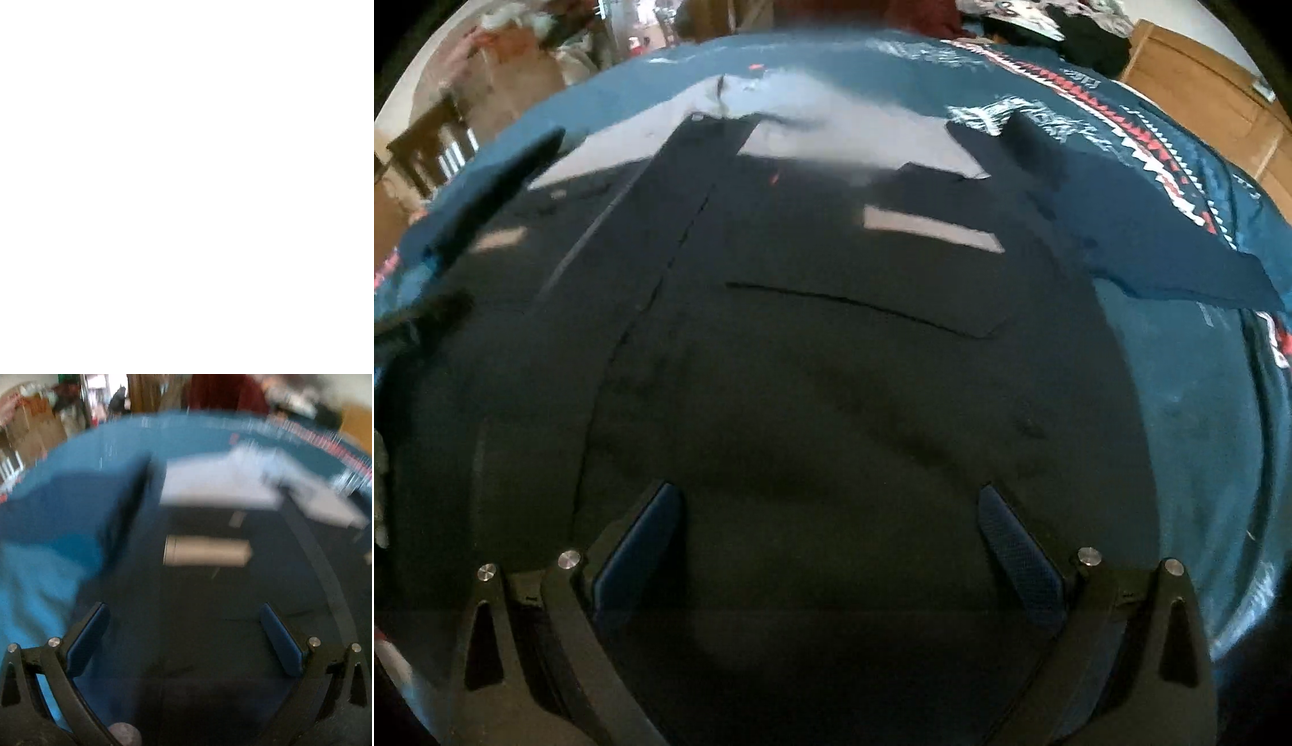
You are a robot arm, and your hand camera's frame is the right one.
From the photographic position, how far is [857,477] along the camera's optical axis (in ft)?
0.363

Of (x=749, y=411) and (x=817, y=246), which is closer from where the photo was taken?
(x=749, y=411)

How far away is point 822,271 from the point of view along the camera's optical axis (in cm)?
15.8

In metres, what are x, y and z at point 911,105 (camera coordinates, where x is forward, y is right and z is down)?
(0.294, 0.092, -0.319)

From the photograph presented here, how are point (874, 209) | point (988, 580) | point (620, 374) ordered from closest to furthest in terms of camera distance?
point (988, 580)
point (620, 374)
point (874, 209)

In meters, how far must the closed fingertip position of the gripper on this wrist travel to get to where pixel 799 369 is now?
0.044

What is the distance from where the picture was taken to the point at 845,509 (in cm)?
10.5

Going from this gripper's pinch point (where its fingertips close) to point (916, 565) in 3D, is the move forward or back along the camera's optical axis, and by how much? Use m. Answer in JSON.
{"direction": "back", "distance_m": 0.035}

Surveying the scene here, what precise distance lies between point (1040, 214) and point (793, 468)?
0.237 m

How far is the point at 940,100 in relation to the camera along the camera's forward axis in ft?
0.948

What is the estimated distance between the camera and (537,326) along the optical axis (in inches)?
5.46

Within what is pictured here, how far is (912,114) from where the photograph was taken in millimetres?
282

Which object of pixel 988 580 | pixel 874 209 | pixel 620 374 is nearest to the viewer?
pixel 988 580

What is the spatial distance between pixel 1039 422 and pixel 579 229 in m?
0.291

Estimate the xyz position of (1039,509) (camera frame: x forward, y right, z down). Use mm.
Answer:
(104, 75, 45)

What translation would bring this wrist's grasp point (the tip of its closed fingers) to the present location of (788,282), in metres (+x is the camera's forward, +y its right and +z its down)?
(0.025, -0.020, -0.083)

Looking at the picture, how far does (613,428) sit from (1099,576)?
16.0 cm

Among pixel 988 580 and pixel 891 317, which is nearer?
pixel 988 580

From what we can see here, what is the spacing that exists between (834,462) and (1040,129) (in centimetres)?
34.9

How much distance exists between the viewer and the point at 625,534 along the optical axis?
2.82 inches

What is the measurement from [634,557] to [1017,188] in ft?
1.015

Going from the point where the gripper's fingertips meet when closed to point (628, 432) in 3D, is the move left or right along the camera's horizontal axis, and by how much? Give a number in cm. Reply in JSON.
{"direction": "left", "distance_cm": 7.7}

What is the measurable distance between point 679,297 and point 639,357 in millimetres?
35

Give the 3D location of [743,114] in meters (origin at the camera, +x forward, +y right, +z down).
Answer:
(0.261, -0.086, -0.269)

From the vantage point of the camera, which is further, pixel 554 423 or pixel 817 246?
pixel 817 246

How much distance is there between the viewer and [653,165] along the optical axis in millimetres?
213

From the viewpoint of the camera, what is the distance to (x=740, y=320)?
0.142 m
